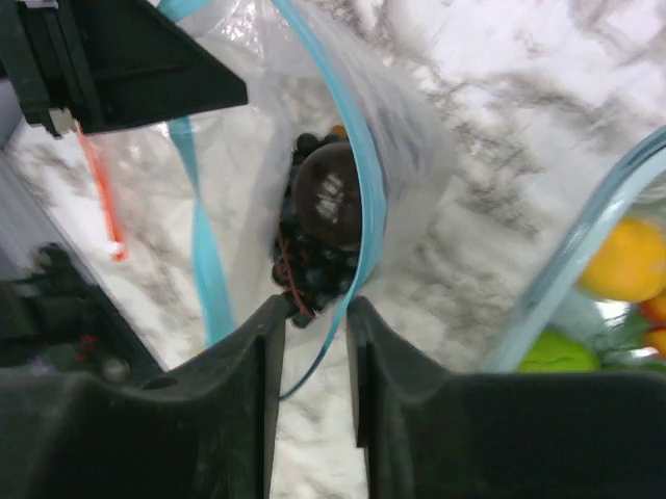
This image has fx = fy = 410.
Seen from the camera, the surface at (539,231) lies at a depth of 0.327 metres.
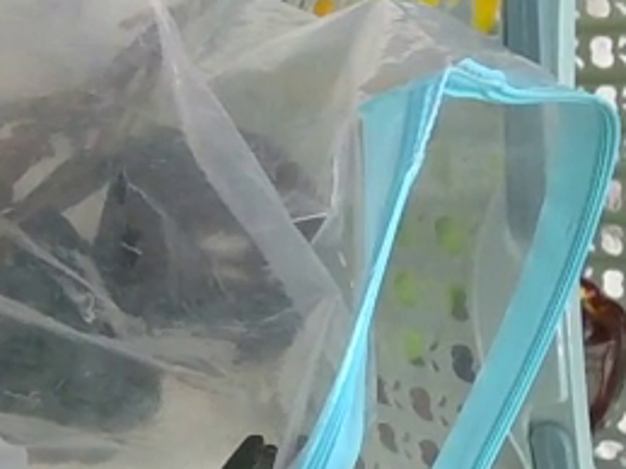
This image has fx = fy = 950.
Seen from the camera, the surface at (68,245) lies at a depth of 0.260 metres.
